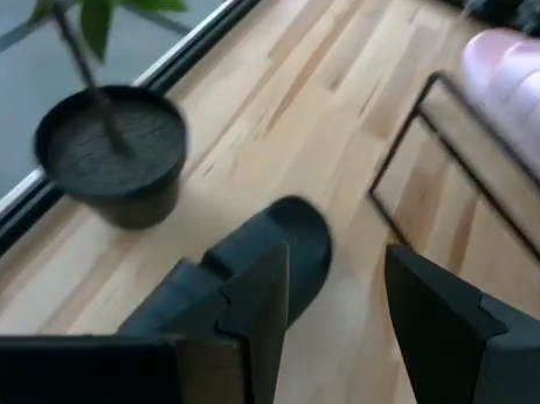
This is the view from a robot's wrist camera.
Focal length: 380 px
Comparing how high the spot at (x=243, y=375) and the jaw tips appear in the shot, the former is lower.
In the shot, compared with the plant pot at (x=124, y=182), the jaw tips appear lower.
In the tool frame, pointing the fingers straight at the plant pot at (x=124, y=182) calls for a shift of 0.166 metres to the left and 0.041 metres down.
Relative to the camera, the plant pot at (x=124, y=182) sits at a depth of 0.316 metres.
